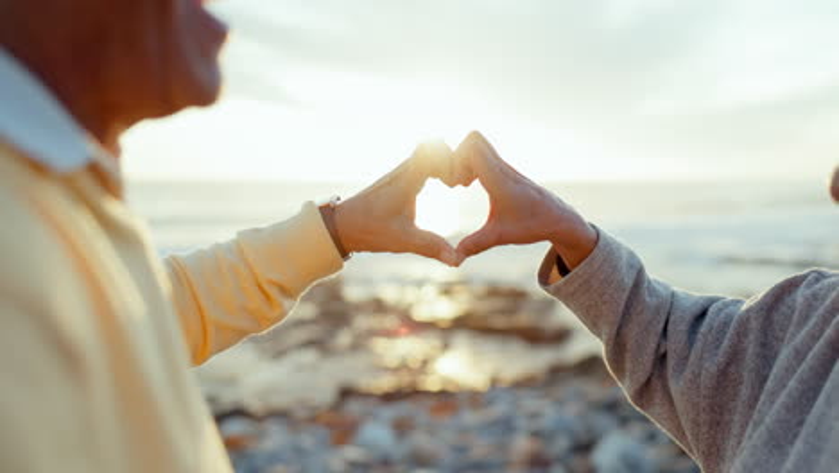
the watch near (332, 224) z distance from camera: 983 millimetres.
